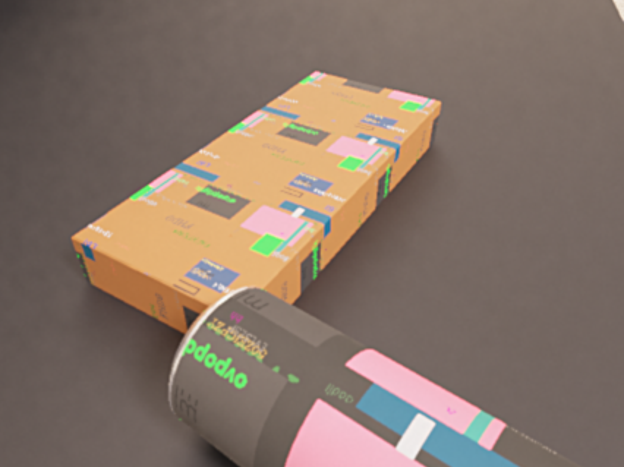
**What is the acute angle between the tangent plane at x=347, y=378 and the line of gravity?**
Roughly 89 deg

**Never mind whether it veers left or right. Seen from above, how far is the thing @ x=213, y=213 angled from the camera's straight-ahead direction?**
Roughly 31 deg

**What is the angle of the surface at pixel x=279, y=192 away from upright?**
Roughly 90 deg

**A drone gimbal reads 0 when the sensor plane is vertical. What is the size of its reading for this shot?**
Roughly 39 deg

